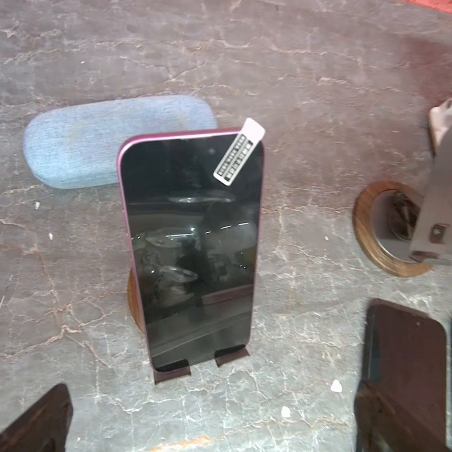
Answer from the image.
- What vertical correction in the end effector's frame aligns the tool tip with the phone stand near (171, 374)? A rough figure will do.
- down by 0.08 metres
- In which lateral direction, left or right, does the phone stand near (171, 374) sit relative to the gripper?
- left
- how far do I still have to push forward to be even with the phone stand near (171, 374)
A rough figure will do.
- roughly 0.07 metres
